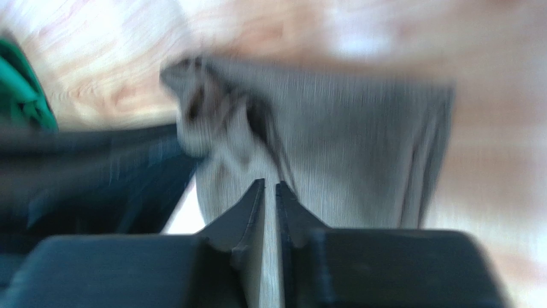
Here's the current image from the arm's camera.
What's the depth to pixel (544,101)? Roughly is fine.
=> around 9 cm
Of the two, pixel (334,125) and pixel (442,32), which one is farther back?
=> pixel (334,125)
From the camera, how far is pixel (522,208)? Roughly is fine.
=> around 11 cm
What is the depth value of pixel (430,64)? Roughly is fine.
=> around 10 cm
Please tell me the depth of pixel (248,118) as seen from the camera. Roughly is fine.
=> around 15 cm
Tell me the distance from the camera to pixel (469,23). Roughly is fine.
=> around 9 cm
